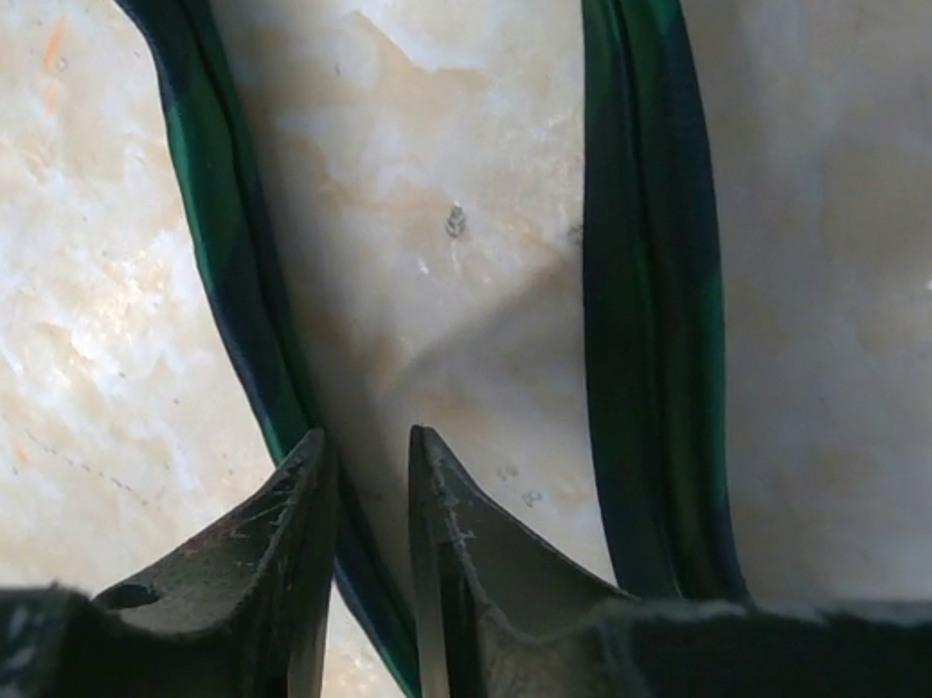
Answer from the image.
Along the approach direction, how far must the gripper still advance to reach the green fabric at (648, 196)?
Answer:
1.5 cm
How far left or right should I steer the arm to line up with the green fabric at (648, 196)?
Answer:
right 4.4 cm
